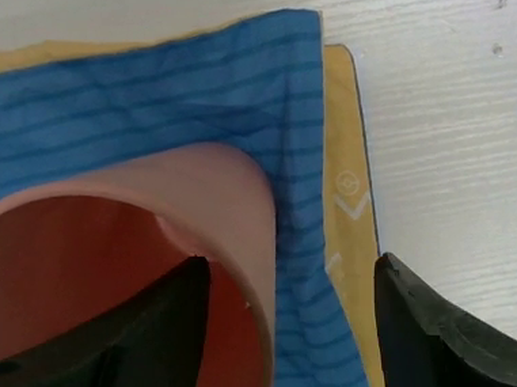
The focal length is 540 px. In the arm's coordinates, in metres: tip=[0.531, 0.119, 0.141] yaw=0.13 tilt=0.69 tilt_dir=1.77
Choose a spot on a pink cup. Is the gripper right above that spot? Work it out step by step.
Pink cup: at (60, 251)
Where the gripper would land: (309, 202)
Offset right in the image: about -0.076 m
Offset up in the image: about -0.002 m
Image right, in the arm's axes = (cos(yaw), sin(yaw)) = (cos(0.13), sin(0.13)) = (0.992, 0.130)
Image up, in the arm's axes = (-sin(yaw), cos(yaw)) = (-0.130, 0.992)
Move = offset right * image right + offset up * image up = -0.076 * (0.992, 0.130) + (-0.002) * (-0.130, 0.992) = (-0.075, -0.012) m
Goal = tip + move = (0.531, 0.119) + (-0.075, -0.012) = (0.456, 0.107) m
Length of the move = sqrt((-0.075)^2 + (-0.012)^2) = 0.076 m
Lined up (within 0.02 m)? 0.076 >= 0.02, so no
